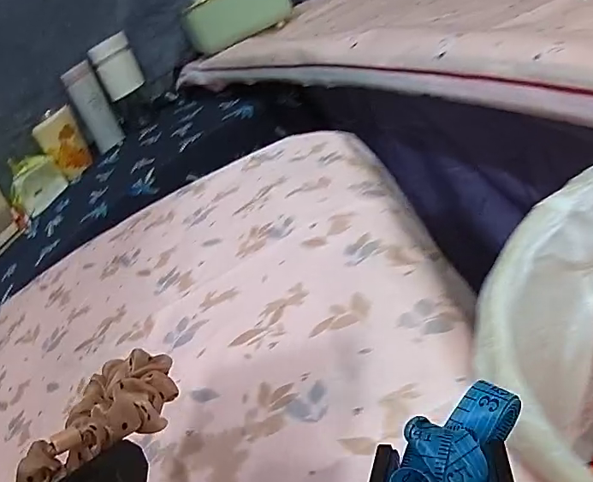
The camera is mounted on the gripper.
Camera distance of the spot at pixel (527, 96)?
Its depth is about 14.3 inches.
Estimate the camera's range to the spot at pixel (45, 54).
Around 36.4 inches.
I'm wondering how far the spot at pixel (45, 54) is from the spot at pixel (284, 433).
Around 38.6 inches.
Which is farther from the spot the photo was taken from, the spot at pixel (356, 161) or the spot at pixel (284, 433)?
The spot at pixel (356, 161) lies farther out.
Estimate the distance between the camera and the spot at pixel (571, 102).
13.0 inches.
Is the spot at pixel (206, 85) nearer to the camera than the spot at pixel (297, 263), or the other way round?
The spot at pixel (297, 263), by the look of it.
